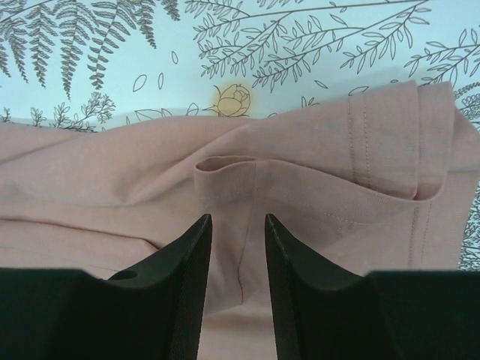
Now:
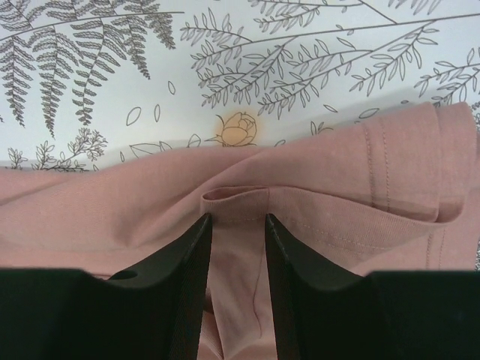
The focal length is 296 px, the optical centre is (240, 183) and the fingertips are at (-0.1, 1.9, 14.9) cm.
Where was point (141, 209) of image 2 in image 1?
[139, 170]
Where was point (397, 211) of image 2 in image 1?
[377, 188]
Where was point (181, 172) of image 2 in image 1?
[177, 136]
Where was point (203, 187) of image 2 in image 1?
[196, 154]
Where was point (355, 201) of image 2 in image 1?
[337, 176]
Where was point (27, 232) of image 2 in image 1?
[39, 183]
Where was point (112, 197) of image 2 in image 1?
[114, 157]
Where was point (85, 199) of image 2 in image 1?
[90, 157]
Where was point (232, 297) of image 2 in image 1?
[217, 263]
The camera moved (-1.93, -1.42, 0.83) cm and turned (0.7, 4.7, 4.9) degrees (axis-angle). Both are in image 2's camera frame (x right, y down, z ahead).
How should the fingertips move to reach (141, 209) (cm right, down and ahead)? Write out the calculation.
Same point in image 1: (139, 170)
Lens distortion: small
With the camera's turn undone = (139, 170) rotated by (-0.7, -4.7, -4.9) degrees = (110, 183)
Parallax in x = 110 - 141 = -31 px
Pixels from centre = 110 - 240 = -130 px
Depth = (focal length * move right - pixels from centre * move ahead) / parallax = (296 * (-1.93) - (-130) * 0.83) / (-31) = (-571.28 - (-107.9)) / (-31) = -463.38 / (-31) = 14.9 cm
Right of the camera = (x - centre x) * depth / focal length = (141 - 240) * 14.9 / 296 = -5.0 cm
Down from the camera = (y - centre y) * depth / focal length = (209 - 183) * 14.9 / 296 = 1.3 cm
Offset = (right, down, depth) - fingertips = (-5.0, 1.3, 14.9) - (-0.1, 1.9, 14.9) = (-4.9, -0.6, 0.0) cm
Between the fingers? maybe
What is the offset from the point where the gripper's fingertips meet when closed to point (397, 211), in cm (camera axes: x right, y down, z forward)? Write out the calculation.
Same point in image 1: (377, 188)
Lens distortion: small
With the camera's turn undone = (377, 188) rotated by (-0.7, -4.7, -4.9) degrees = (349, 181)
Parallax in x = 349 - 397 = -48 px
Pixels from centre = 349 - 240 = 109 px
Depth = (focal length * move right - pixels from centre * move ahead) / parallax = (296 * (-1.93) - 109 * 0.83) / (-48) = (-571.28 - 90.47) / (-48) = -661.75 / (-48) = 13.8 cm
Right of the camera = (x - centre x) * depth / focal length = (397 - 240) * 13.8 / 296 = 7.3 cm
Down from the camera = (y - centre y) * depth / focal length = (211 - 183) * 13.8 / 296 = 1.3 cm
Offset = (right, down, depth) - fingertips = (7.3, 1.3, 13.8) - (-0.1, 1.9, 14.9) = (7.4, -0.6, -1.1) cm
Between the fingers? no
